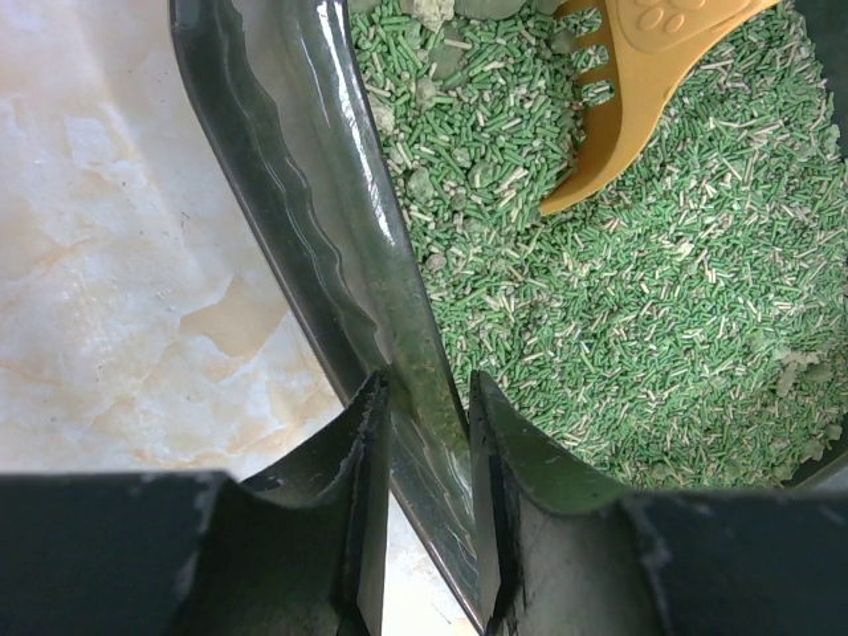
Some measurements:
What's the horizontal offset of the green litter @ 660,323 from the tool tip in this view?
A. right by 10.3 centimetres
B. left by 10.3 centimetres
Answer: A
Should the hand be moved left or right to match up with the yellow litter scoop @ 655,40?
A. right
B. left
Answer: A
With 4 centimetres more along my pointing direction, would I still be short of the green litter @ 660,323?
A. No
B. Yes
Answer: B
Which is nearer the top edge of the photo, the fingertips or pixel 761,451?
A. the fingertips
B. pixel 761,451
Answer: A
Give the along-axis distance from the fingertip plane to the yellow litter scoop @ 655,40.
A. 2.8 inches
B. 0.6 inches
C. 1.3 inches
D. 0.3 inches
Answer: A
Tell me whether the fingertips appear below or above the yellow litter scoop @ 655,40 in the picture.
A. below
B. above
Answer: A
